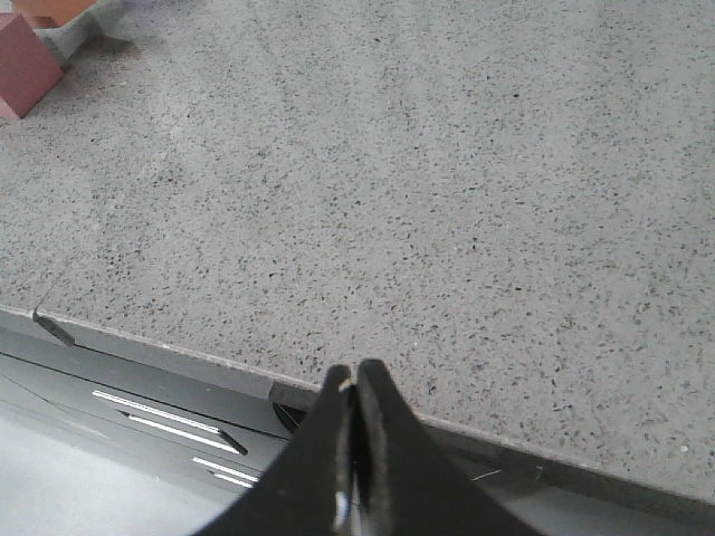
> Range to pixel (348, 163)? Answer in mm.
347 mm
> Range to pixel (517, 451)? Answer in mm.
226 mm
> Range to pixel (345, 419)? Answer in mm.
89 mm
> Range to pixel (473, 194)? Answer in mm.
310 mm
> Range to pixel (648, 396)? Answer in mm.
226 mm
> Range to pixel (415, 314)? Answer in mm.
272 mm
